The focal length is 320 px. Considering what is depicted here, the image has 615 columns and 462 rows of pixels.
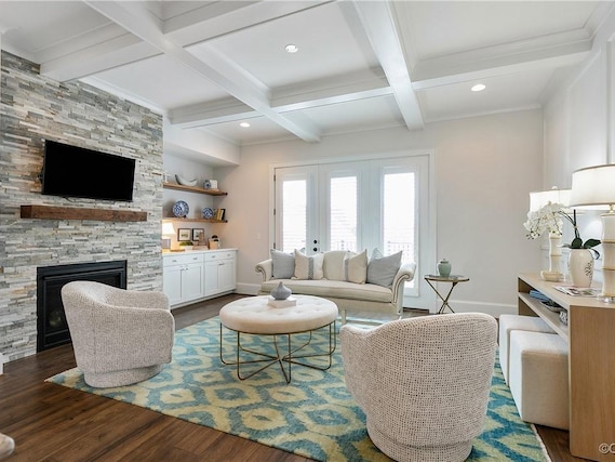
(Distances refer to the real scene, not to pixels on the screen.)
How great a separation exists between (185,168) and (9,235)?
9.83 ft

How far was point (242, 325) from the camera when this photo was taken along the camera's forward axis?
239 centimetres

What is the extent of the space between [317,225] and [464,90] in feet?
9.39

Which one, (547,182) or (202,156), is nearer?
(547,182)

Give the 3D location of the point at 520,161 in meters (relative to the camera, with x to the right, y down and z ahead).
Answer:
(2.80, -0.91, 4.07)

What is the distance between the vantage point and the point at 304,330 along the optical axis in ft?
7.78

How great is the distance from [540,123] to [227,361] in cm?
461

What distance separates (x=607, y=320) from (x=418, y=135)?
3.62 metres

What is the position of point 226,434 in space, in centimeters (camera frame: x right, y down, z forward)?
(-46, 117, 186)

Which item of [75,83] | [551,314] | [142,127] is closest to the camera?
[551,314]

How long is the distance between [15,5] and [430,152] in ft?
14.8

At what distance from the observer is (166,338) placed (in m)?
2.52

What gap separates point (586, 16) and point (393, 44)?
150 cm

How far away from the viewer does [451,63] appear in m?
3.01

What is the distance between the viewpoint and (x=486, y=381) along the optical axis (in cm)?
151

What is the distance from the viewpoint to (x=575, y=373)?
5.22 feet

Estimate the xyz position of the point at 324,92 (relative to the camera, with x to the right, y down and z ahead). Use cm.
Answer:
(20, -155, 358)

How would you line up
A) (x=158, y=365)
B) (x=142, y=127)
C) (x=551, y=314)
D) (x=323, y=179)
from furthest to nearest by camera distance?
(x=323, y=179)
(x=142, y=127)
(x=158, y=365)
(x=551, y=314)

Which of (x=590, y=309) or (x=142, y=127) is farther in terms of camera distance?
(x=142, y=127)

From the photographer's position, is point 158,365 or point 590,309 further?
point 158,365

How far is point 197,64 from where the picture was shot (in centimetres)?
301

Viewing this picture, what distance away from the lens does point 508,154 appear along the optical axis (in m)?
4.13

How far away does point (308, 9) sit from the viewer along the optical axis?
86.2 inches
